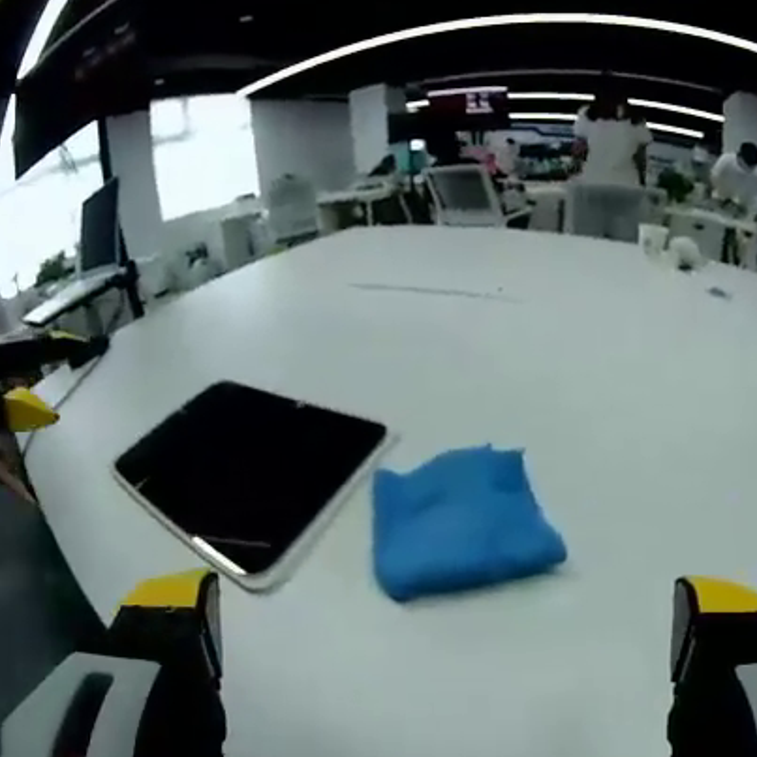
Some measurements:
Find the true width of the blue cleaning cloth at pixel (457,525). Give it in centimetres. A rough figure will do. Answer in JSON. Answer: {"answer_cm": 9}
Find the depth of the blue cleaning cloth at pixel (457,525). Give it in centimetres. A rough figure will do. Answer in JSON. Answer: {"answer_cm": 20}
